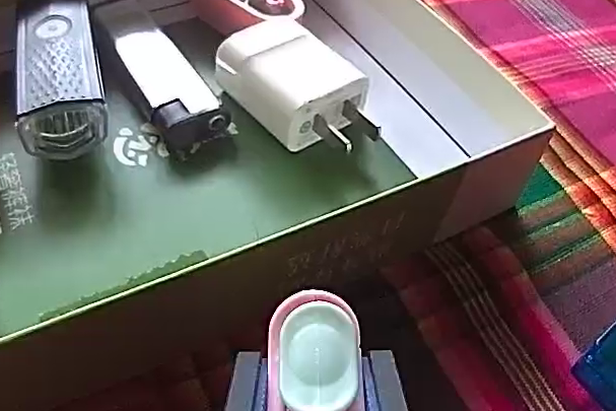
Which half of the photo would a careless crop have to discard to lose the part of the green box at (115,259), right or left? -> left
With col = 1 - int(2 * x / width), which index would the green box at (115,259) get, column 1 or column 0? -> column 1
